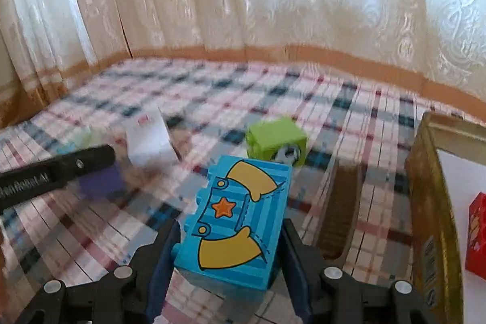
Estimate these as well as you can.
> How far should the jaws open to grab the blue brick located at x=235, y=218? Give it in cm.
About 3.8cm.
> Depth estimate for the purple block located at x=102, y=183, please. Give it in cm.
About 18.6cm.
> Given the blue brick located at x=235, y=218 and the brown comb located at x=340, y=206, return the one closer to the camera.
The blue brick.
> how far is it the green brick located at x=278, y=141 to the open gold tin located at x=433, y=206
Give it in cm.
About 12.3cm.
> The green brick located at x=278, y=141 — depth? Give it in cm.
About 18.5cm.
